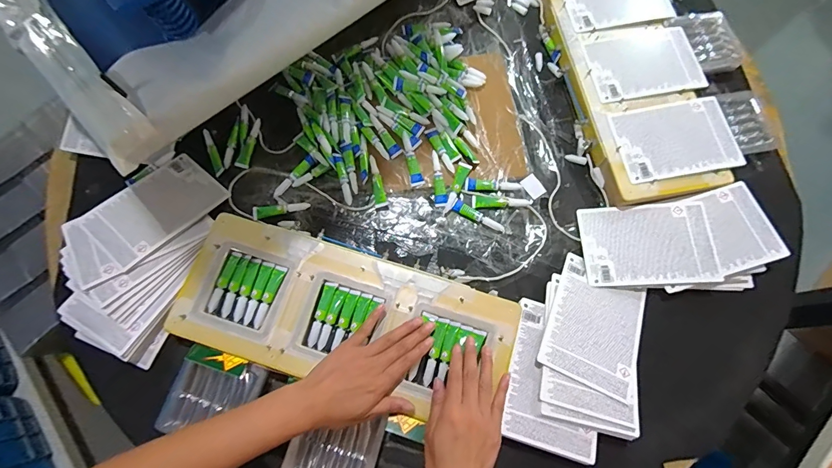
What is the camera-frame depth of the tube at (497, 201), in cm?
56.7
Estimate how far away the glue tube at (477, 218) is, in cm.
55.9
